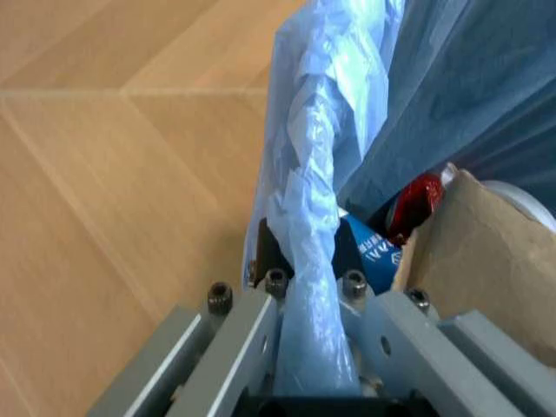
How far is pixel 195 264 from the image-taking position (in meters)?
0.392

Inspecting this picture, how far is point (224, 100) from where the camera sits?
0.476m

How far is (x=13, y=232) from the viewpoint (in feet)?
1.261

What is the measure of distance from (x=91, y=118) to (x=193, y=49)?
18.9cm

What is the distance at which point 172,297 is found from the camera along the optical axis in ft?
1.241

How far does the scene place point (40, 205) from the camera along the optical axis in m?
0.399

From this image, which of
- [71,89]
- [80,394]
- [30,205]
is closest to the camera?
[80,394]

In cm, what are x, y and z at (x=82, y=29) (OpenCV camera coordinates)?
(-34.8, -24.2, 50.0)

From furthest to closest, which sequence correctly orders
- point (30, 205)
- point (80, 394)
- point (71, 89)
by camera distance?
1. point (71, 89)
2. point (30, 205)
3. point (80, 394)

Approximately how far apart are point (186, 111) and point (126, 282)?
22.0 cm

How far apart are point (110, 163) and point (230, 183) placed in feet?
0.604

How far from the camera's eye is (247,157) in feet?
1.463

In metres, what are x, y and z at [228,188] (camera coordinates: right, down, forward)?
(-0.073, -0.024, 0.428)

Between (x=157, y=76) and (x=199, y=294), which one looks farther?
(x=157, y=76)

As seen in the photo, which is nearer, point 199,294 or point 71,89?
point 199,294

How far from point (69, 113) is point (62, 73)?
67mm

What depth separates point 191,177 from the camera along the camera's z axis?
430 mm

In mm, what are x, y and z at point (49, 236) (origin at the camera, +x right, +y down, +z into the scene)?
(-314, 27, 387)

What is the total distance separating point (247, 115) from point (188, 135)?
0.098m

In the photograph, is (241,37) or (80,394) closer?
(80,394)

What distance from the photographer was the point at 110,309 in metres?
0.368

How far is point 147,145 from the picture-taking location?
44.1cm

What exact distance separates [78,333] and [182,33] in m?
0.401
